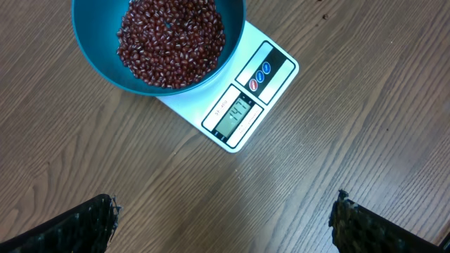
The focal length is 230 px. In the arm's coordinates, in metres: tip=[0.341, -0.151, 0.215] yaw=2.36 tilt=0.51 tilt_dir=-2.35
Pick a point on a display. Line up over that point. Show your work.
Display: pixel (232, 119)
Going straight down, the gripper lands at: (226, 160)
Error right in the picture ≈ 0.008 m
Error up in the picture ≈ 0.054 m
Picture right, in the arm's axes = (cos(yaw), sin(yaw)) = (cos(2.36), sin(2.36)) = (-0.710, 0.704)
Picture up, in the arm's axes = (-sin(yaw), cos(yaw)) = (-0.704, -0.710)
Move = error right × picture right + error up × picture up = 0.008 × (-0.710, 0.704) + 0.054 × (-0.704, -0.710) = (-0.044, -0.033) m
Goal = tip + move = (0.341, -0.151) + (-0.044, -0.033) = (0.297, -0.184) m
Distance to move = √((-0.044)² + (-0.033)²) = 0.055 m
Lined up to begin with (within 0.02 m)? 0.055 ≥ 0.02, so no
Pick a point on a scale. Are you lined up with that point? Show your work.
Scale: pixel (226, 107)
Going straight down, the gripper lands at: (226, 160)
Error right in the picture ≈ 0.000 m
Error up in the picture ≈ 0.070 m
Picture right, in the arm's axes = (cos(yaw), sin(yaw)) = (cos(2.36), sin(2.36)) = (-0.710, 0.704)
Picture up, in the arm's axes = (-sin(yaw), cos(yaw)) = (-0.704, -0.710)
Move = error right × picture right + error up × picture up = 0.000 × (-0.710, 0.704) + 0.070 × (-0.704, -0.710) = (-0.049, -0.050) m
Goal = tip + move = (0.341, -0.151) + (-0.049, -0.050) = (0.292, -0.201) m
Distance to move = √((-0.049)² + (-0.050)²) = 0.070 m
Lined up (within 0.02 m)? 0.070 ≥ 0.02, so no
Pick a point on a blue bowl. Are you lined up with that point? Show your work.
Blue bowl: pixel (97, 14)
Going straight down, the gripper lands at: (226, 160)
Error right in the picture ≈ -0.141 m
Error up in the picture ≈ 0.163 m
Picture right, in the arm's axes = (cos(yaw), sin(yaw)) = (cos(2.36), sin(2.36)) = (-0.710, 0.704)
Picture up, in the arm's axes = (-sin(yaw), cos(yaw)) = (-0.704, -0.710)
Move = error right × picture right + error up × picture up = -0.141 × (-0.710, 0.704) + 0.163 × (-0.704, -0.710) = (-0.015, -0.215) m
Goal = tip + move = (0.341, -0.151) + (-0.015, -0.215) = (0.326, -0.366) m
Distance to move = √((-0.015)² + (-0.215)²) = 0.216 m
Lined up (within 0.02 m)? 0.216 ≥ 0.02, so no
